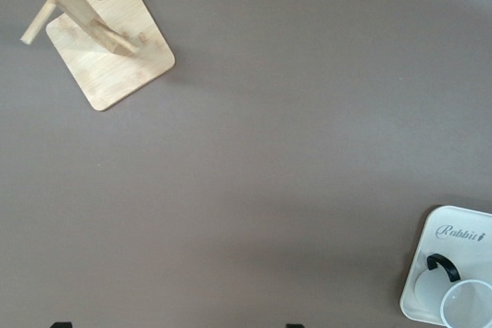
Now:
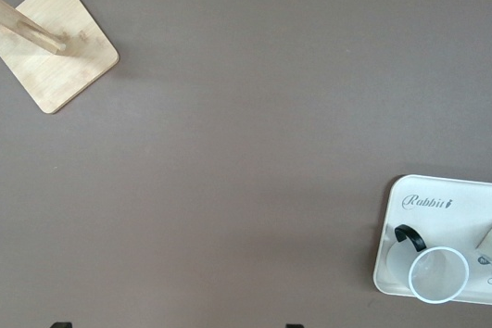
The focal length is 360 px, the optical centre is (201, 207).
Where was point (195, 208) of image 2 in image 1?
[233, 217]
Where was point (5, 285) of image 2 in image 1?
[33, 277]
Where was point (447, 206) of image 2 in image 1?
[480, 239]
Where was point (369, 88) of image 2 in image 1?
[416, 117]
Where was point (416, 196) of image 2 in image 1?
[450, 227]
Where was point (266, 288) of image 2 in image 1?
[294, 303]
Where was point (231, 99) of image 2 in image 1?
[281, 114]
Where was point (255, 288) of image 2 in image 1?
[283, 302]
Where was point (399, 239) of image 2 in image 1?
[430, 267]
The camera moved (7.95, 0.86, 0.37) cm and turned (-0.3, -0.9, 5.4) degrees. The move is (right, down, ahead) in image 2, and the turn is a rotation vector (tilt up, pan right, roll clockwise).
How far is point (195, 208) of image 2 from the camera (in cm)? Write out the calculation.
Match in image 1: (233, 217)
Lens distortion: small
Corrected for the turn = (233, 217) rotated by (0.3, 0.9, -5.4) degrees = (239, 212)
Parallax in x = 239 - 195 = 44 px
Pixels from centre = 239 - 201 = 38 px
Depth = (focal length * move right - pixels from centre * move ahead) / parallax = (360 * 7.95 - 38 * 0.37) / 44 = (2862 - 14.06) / 44 = 2847.94 / 44 = 64.7 cm
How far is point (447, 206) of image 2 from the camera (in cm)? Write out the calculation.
Match in image 1: (480, 239)
Lens distortion: small
Corrected for the turn = (480, 239) rotated by (0.3, 0.9, -5.4) degrees = (491, 211)
Parallax in x = 491 - 447 = 44 px
Pixels from centre = 491 - 201 = 290 px
Depth = (focal length * move right - pixels from centre * move ahead) / parallax = (360 * 7.95 - 290 * 0.37) / 44 = (2862 - 107.3) / 44 = 2754.7 / 44 = 62.6 cm
